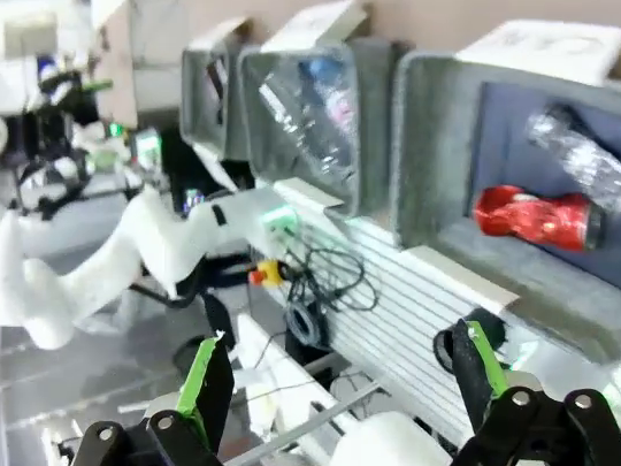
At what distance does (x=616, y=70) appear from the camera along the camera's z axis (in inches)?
11.26

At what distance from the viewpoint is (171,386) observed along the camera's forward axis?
374.0 cm

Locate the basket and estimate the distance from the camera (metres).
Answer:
[428, 120], 0.431 metres

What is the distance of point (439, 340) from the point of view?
0.640m

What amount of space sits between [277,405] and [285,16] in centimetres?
111.1

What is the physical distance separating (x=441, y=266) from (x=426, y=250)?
0.035m

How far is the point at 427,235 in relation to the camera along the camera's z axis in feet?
1.589

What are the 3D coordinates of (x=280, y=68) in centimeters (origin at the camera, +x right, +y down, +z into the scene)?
(-5.3, -28.0, 67.5)

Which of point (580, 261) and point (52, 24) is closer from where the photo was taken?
point (580, 261)

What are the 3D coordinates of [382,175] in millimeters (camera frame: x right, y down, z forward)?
(89, -72, 513)

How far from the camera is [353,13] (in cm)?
49.2

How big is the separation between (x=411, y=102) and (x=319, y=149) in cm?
29.0

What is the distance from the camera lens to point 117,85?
75.73 inches

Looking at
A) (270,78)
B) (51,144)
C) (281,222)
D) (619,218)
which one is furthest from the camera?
(281,222)

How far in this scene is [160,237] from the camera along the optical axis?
883 millimetres

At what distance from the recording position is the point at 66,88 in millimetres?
429

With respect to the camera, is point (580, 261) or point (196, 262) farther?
point (196, 262)

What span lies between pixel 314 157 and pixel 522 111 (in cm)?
36.9

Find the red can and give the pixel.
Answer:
[531,218]
